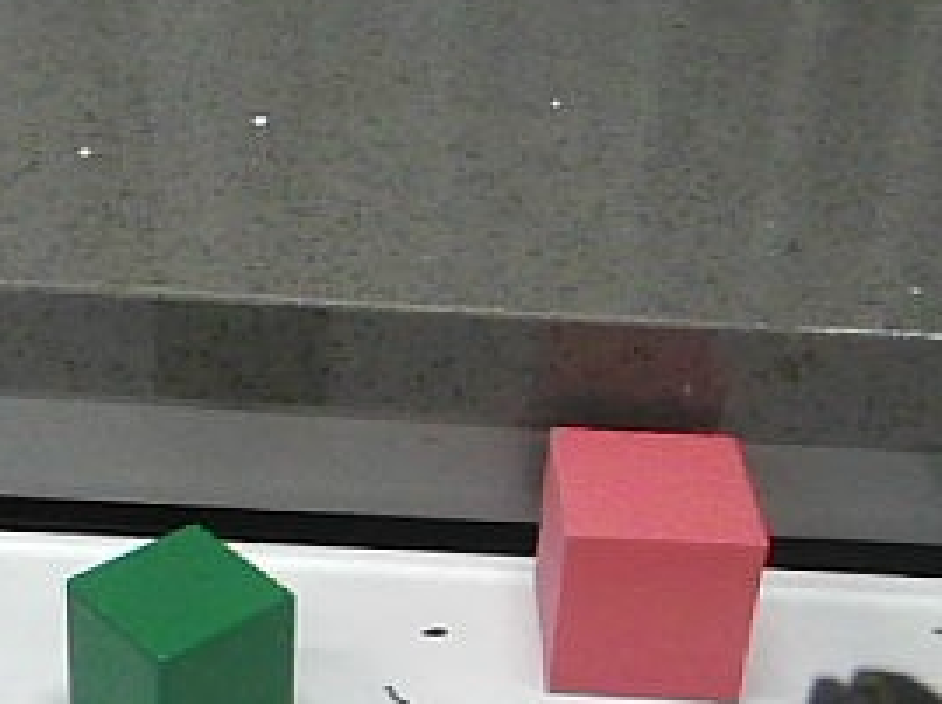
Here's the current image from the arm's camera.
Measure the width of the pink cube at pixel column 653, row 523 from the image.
6.4 cm.
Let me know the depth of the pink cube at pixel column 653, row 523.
50.4 cm.
